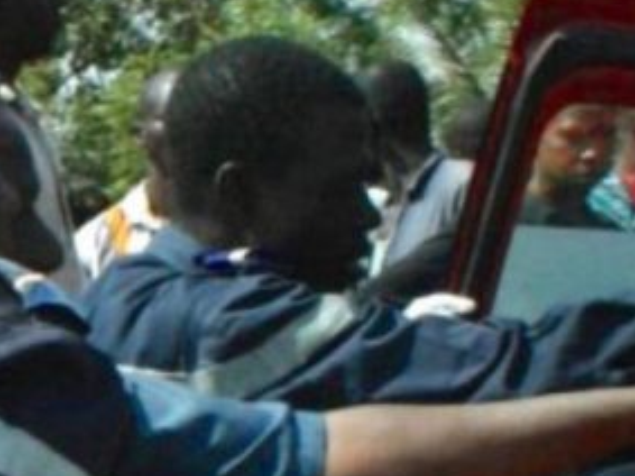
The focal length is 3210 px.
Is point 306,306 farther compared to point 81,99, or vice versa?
point 81,99

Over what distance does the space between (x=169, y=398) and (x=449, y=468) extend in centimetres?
50

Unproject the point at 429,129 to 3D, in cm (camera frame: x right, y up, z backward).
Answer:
(33, 32, -952)

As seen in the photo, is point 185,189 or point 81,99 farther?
point 81,99

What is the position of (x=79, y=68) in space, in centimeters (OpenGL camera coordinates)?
(-191, 136, -2586)

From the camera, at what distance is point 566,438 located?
12.0ft

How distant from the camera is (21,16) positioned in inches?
253

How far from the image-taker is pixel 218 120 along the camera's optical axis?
4444 millimetres

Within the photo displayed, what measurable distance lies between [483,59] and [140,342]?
17295 mm

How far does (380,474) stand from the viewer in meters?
3.50

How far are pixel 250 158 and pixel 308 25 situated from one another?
58.4 feet

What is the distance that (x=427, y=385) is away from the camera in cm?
405

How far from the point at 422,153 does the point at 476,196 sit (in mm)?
4812

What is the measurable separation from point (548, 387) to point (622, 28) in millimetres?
628

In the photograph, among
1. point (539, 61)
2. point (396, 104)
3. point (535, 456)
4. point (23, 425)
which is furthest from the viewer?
point (396, 104)

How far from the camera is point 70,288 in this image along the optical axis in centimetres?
618

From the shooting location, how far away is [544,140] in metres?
4.57

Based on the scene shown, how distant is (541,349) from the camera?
4.07 meters

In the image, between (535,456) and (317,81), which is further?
(317,81)

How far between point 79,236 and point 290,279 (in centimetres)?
407

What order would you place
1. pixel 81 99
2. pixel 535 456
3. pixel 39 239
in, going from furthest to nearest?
pixel 81 99
pixel 535 456
pixel 39 239

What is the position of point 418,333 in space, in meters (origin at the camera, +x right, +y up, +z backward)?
(0.13, -0.12, -4.09)

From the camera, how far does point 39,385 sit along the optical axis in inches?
98.0
